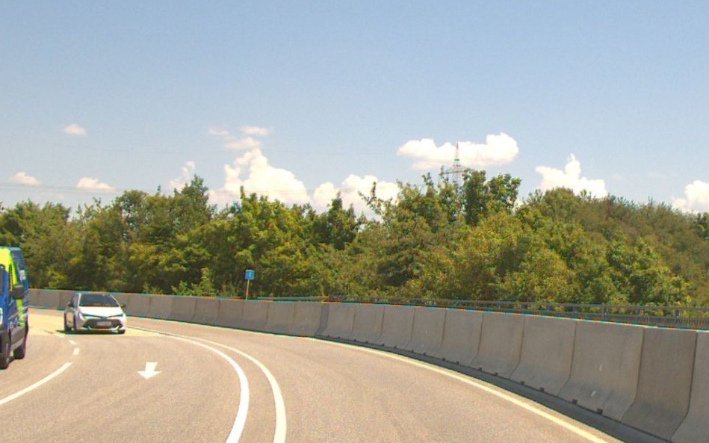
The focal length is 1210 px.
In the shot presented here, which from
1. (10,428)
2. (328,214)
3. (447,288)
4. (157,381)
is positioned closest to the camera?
(10,428)

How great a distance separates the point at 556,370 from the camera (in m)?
18.6

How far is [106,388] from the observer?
66.2 feet

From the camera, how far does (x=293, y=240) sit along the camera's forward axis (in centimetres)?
7720

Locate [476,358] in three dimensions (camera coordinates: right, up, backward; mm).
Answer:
(2492, -2672, -24616)

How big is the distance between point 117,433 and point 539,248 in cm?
3183

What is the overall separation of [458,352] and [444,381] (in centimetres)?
506

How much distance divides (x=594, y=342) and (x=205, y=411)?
17.6ft

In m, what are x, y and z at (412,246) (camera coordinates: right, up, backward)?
(2.51, -1.04, -52.06)

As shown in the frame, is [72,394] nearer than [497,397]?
No

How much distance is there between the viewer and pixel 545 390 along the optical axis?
18570 millimetres

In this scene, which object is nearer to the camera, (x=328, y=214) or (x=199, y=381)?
(x=199, y=381)

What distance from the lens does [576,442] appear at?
1243 centimetres

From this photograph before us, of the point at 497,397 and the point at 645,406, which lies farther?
the point at 497,397

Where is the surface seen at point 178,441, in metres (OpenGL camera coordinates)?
(-1.86, -2.23, -13.01)

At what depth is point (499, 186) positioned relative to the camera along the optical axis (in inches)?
2142

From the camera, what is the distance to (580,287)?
3984 centimetres

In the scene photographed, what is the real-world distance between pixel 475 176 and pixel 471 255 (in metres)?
10.5

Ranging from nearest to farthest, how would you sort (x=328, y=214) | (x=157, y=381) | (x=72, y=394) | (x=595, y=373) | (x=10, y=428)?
(x=10, y=428) → (x=595, y=373) → (x=72, y=394) → (x=157, y=381) → (x=328, y=214)

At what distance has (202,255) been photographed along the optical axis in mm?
80353

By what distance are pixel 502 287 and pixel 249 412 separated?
27.1 m

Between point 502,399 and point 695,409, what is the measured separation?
592 centimetres

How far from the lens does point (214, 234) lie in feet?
258
